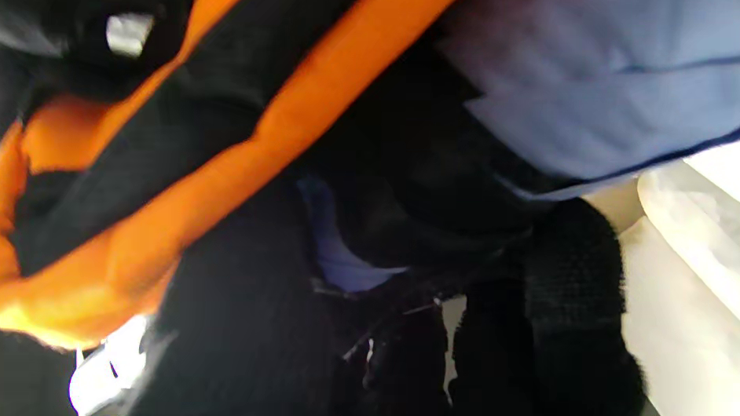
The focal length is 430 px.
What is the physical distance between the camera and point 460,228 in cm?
9.4

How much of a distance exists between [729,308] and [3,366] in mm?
3539

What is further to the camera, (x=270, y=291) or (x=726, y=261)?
(x=726, y=261)

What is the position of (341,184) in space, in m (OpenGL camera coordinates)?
(-0.006, 0.005, -0.095)

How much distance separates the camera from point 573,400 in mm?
95

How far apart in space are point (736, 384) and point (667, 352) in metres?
0.07

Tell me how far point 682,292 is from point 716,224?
0.323 ft

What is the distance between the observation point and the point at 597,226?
97mm

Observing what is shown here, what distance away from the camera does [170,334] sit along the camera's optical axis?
7.0cm

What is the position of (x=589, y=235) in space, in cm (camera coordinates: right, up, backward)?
(5.1, -0.7, -9.7)

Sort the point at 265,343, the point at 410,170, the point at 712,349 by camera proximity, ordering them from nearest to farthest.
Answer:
the point at 265,343, the point at 410,170, the point at 712,349

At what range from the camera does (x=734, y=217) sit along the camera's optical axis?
0.52 meters

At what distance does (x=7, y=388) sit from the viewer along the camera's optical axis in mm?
2593

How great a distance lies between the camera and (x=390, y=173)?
3.58 inches

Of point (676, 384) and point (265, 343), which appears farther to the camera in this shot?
point (676, 384)

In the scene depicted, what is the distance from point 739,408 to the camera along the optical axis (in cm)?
43.8

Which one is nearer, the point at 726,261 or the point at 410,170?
the point at 410,170

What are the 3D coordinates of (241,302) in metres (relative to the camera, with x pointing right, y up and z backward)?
(-0.022, -0.016, -0.074)

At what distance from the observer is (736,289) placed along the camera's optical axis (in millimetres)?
485

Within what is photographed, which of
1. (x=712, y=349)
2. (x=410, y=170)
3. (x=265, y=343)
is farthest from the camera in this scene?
(x=712, y=349)

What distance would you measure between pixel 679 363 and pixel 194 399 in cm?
61.3

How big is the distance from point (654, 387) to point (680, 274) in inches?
6.04
